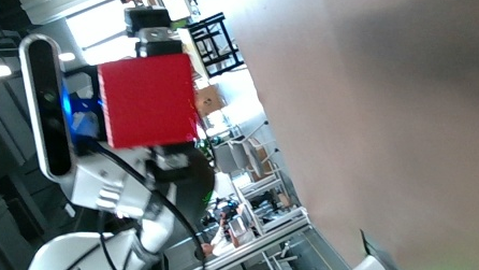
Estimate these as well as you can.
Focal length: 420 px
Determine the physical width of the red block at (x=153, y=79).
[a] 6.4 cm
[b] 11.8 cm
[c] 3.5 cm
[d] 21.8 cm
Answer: [a] 6.4 cm
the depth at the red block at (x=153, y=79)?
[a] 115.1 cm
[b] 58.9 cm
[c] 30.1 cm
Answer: [c] 30.1 cm
